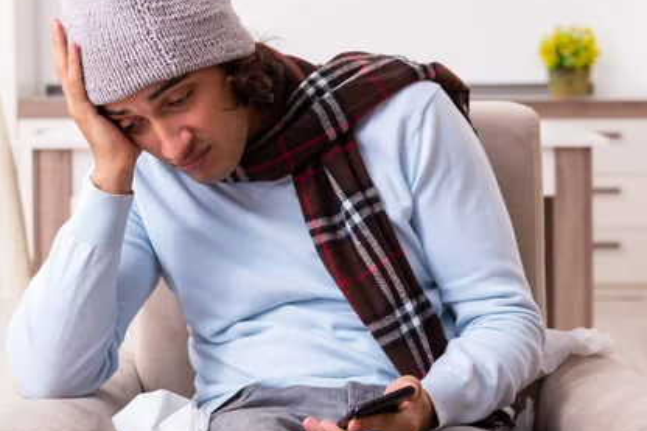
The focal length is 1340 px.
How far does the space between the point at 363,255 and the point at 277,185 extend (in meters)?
0.16

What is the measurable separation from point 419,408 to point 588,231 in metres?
1.88

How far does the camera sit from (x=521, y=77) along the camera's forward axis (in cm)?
525

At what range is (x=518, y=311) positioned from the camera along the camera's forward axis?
1575 mm

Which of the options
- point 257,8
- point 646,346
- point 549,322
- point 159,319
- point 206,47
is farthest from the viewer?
point 257,8

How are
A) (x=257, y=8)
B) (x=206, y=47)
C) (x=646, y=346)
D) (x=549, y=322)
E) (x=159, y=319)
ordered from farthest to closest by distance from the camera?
(x=257, y=8), (x=646, y=346), (x=549, y=322), (x=159, y=319), (x=206, y=47)

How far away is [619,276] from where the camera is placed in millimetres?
4925

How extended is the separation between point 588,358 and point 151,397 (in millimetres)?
583

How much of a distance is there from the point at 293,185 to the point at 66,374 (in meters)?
0.36

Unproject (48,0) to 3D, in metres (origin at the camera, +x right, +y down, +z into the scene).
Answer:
(-1.08, -0.84, 5.24)

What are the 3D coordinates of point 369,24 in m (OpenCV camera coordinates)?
(0.18, -0.75, 5.23)

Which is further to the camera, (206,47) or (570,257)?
(570,257)

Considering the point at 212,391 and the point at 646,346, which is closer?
the point at 212,391

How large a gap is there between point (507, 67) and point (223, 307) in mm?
3719

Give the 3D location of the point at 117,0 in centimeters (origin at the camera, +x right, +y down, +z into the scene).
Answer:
(-23, -24, 148)

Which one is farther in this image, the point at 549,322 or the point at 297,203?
the point at 549,322

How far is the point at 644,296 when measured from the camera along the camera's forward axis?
196 inches

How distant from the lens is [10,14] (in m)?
4.93

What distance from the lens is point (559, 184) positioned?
127 inches

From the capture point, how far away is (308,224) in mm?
1649

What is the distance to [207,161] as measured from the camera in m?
1.58

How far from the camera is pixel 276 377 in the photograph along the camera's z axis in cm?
163

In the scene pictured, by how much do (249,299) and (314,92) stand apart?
271 mm
